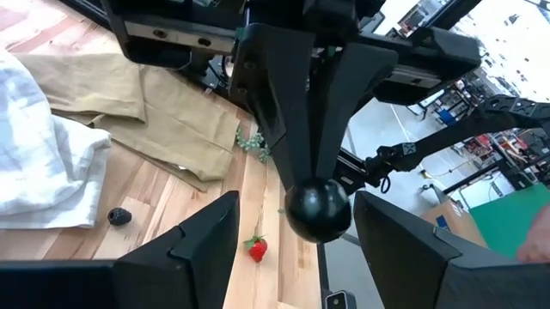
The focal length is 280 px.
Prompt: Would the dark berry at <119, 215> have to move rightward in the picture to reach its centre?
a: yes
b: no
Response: a

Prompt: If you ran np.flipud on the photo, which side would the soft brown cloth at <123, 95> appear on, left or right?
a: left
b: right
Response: a

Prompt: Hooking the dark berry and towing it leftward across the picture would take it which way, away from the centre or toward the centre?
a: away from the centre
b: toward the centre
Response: a

